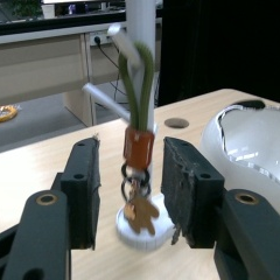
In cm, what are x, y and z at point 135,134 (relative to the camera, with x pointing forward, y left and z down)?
(20.2, 0.4, -0.4)

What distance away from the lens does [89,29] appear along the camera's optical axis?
147.4 centimetres

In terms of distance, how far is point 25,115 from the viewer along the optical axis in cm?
215.8

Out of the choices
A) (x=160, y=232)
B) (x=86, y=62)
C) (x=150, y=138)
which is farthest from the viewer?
(x=86, y=62)

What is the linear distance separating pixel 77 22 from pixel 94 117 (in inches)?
26.82

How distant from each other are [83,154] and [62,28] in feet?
4.840

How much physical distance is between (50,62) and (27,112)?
88.7 cm

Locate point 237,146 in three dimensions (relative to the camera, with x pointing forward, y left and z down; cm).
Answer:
(33.5, -12.1, 0.8)

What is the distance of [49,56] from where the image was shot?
4.894 ft

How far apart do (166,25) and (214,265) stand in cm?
129.7

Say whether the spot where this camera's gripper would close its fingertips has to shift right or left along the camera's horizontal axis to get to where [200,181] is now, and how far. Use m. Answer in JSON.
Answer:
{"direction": "right", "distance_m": 0.021}

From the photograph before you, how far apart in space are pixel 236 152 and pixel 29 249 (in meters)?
0.317

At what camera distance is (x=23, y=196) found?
1.088 ft

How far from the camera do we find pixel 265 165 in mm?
336

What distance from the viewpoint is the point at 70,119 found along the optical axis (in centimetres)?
210.5

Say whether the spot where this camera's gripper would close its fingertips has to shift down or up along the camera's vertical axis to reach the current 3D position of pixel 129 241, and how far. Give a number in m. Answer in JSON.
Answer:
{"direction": "down", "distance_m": 0.101}

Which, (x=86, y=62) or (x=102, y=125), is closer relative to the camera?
(x=102, y=125)

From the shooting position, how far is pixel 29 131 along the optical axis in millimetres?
1921

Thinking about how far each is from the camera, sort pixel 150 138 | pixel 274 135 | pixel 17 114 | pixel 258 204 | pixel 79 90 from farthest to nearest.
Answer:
pixel 17 114, pixel 79 90, pixel 274 135, pixel 150 138, pixel 258 204

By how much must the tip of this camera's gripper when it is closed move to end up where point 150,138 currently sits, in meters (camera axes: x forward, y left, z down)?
(0.092, -0.011, -0.009)

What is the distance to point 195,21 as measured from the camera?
1.317m

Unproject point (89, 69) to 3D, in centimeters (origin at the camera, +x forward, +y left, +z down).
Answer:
(166.4, 34.2, -47.2)

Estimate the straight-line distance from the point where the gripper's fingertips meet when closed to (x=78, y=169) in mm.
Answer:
39

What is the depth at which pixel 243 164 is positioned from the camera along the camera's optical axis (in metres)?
0.248

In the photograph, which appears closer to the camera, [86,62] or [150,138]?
[150,138]

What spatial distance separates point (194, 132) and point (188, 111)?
0.098 meters

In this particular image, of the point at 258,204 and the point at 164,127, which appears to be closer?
the point at 258,204
